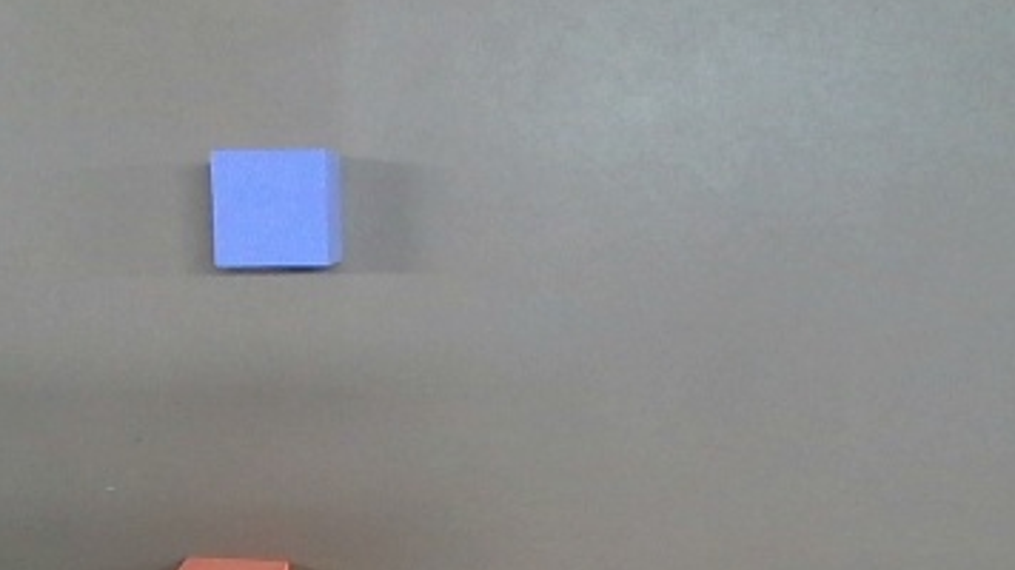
> Must the purple block at (275,206) go left or right to be in the horizontal centre of the picture?
right
> Is the purple block at (275,206) thinner than 6 in across? (Y/N)
Y.
